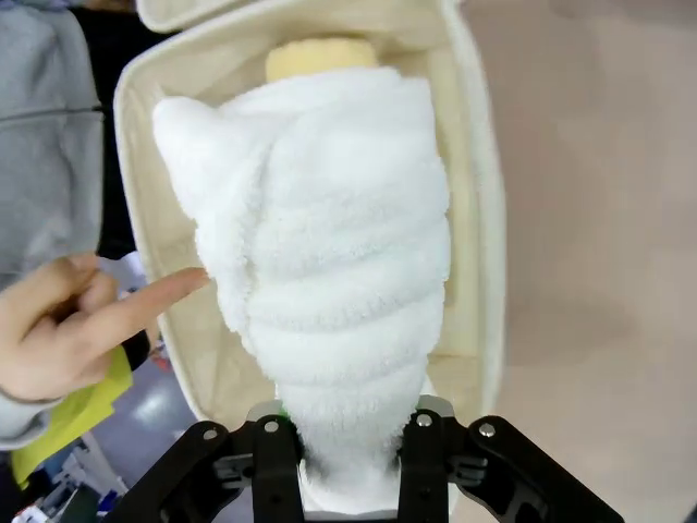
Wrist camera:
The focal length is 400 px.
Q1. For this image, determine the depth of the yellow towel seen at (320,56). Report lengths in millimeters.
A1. Roughly 224mm.

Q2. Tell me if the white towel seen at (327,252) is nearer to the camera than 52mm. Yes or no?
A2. No.

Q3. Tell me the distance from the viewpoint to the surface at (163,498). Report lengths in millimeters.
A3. 72mm.

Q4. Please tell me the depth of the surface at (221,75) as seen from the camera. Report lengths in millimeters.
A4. Somewhere near 259mm.

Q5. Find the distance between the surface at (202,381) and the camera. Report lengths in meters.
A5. 0.289m.

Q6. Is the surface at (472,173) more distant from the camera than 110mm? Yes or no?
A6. Yes.

